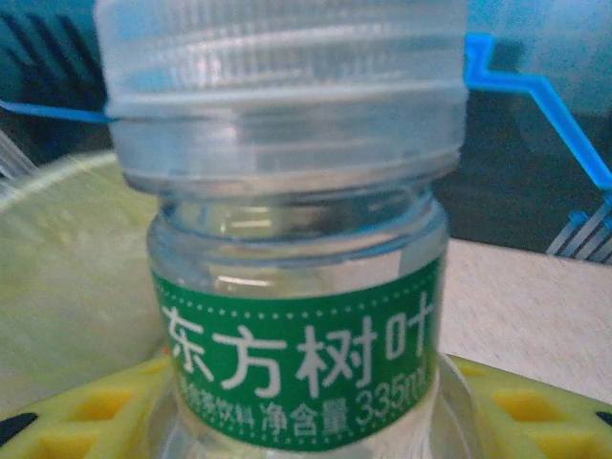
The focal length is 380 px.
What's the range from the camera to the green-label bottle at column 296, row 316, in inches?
2 inches
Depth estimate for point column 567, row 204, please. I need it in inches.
17 inches
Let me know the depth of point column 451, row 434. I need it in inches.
3 inches
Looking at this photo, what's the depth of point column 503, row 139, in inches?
15 inches
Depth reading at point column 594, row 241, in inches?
19 inches
